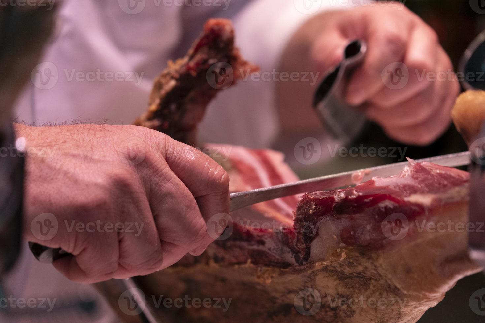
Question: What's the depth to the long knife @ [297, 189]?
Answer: ~330mm.

